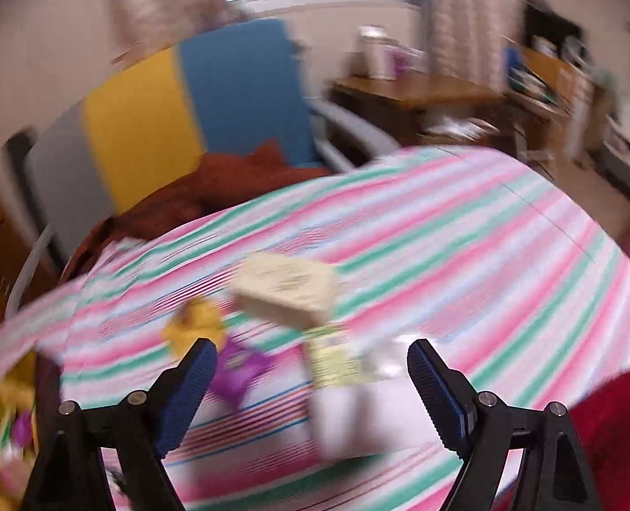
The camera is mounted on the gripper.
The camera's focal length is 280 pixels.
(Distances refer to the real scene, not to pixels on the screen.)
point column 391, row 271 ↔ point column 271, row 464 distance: 216 mm
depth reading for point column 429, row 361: 90 mm
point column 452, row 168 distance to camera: 399 mm
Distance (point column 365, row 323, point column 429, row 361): 156 mm
